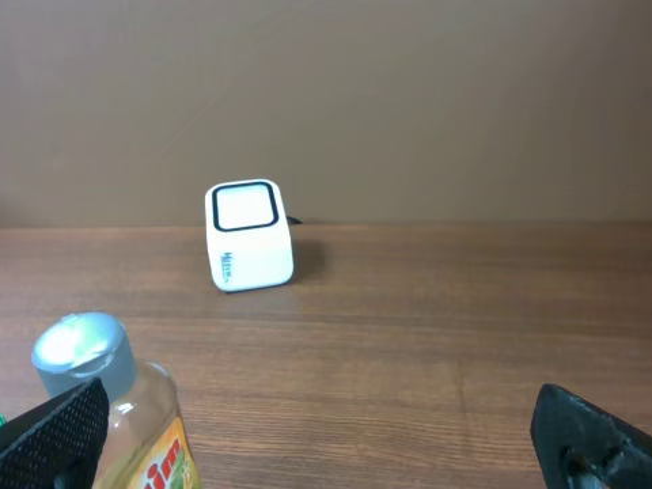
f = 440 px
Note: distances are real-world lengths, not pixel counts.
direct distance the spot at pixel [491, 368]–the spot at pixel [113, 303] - 38.8 cm
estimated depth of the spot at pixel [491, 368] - 36.2 cm
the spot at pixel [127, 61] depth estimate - 55.9 cm
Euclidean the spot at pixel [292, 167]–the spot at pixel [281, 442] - 38.5 cm
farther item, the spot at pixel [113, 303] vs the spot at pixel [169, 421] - the spot at pixel [113, 303]
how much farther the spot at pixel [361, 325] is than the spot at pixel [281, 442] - 11.4 cm
